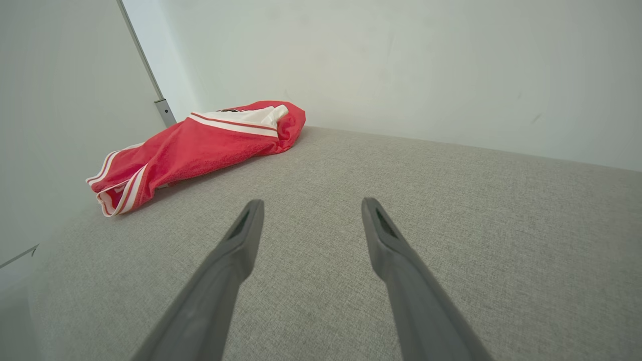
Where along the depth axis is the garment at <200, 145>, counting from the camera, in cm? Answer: Estimated at 35.6 cm.
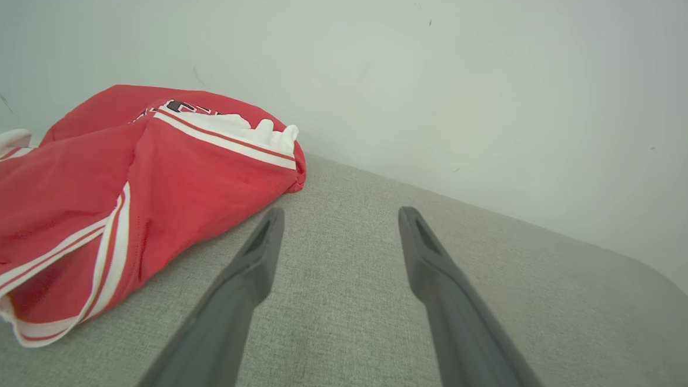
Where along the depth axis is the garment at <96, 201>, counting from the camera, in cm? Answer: Estimated at 19.0 cm.
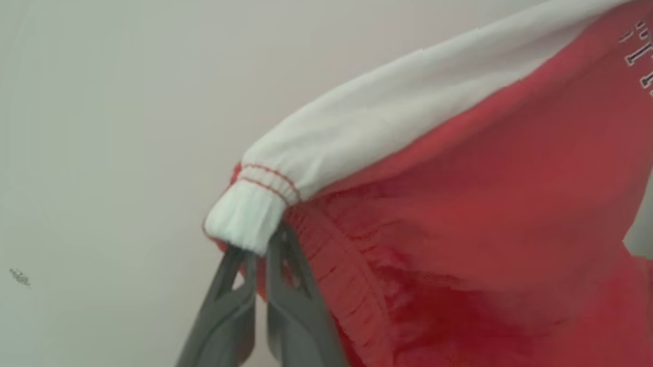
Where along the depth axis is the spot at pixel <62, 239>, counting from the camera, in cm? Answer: Estimated at 16.6 cm.
